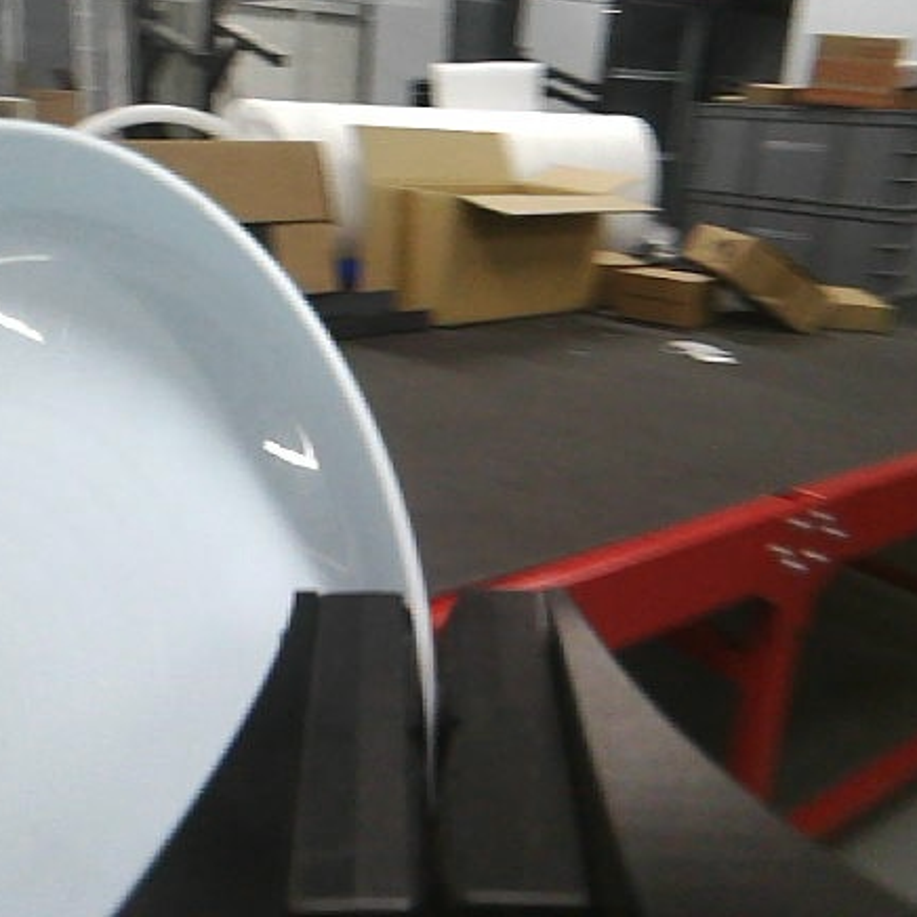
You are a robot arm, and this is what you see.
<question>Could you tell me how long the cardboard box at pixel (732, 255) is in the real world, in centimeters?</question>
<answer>30.6</answer>
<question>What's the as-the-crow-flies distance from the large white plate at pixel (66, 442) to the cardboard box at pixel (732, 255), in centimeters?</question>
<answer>195.4</answer>
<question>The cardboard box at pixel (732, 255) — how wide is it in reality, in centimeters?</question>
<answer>10.5</answer>
